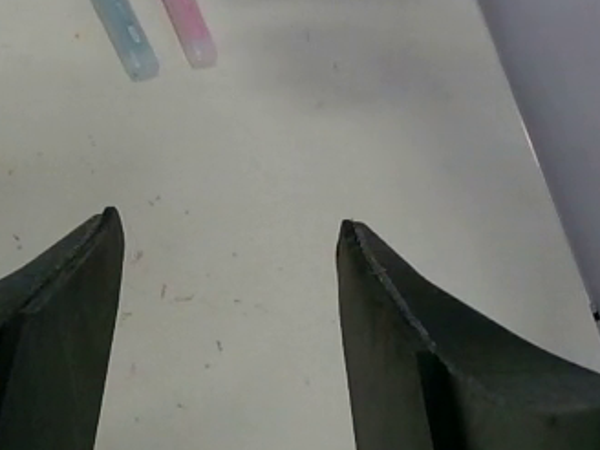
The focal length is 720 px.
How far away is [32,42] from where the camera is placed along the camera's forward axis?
1.421ft

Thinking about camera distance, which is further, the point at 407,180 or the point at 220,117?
the point at 407,180

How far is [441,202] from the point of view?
0.664 metres

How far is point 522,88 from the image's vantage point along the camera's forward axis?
33.26 inches

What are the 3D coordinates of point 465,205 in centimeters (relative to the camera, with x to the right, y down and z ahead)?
(15.5, -1.9, 68.6)

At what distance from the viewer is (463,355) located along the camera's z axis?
8.4 centimetres

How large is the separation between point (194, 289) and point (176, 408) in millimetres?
74

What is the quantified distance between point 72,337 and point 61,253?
0.61 inches

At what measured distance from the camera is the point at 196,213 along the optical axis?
484mm

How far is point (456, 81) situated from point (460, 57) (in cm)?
3.4

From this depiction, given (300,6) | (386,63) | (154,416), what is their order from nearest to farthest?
(154,416) → (300,6) → (386,63)

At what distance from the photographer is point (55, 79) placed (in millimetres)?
439

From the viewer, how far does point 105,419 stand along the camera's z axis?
411mm

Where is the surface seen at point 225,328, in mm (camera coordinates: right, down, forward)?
(-49, 67, 478)

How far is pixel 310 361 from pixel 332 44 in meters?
0.274

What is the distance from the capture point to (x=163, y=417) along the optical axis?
0.434m

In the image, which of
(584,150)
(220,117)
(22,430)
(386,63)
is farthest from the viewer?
(584,150)

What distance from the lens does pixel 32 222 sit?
0.408 m

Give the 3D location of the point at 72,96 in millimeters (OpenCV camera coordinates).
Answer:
(-145, -82, 444)

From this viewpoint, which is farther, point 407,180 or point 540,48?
point 540,48

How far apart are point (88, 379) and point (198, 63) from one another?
16.41 inches

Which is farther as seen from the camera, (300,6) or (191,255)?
(300,6)

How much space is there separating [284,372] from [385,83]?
0.291 meters
